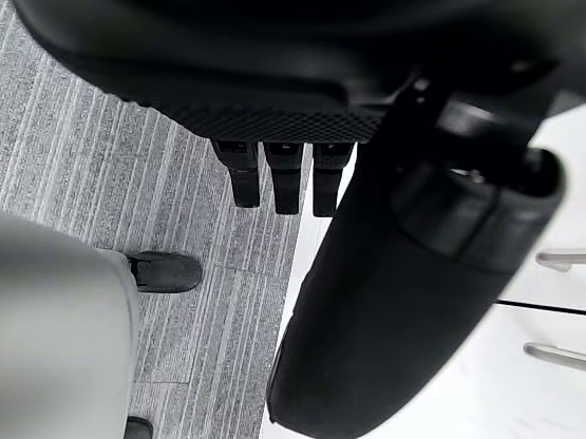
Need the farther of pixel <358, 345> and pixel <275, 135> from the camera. pixel <275, 135>
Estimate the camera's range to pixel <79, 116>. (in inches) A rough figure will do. 21
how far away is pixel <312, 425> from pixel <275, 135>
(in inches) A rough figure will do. 3
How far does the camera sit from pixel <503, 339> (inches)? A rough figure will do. 9
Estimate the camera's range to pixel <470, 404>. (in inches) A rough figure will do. 9
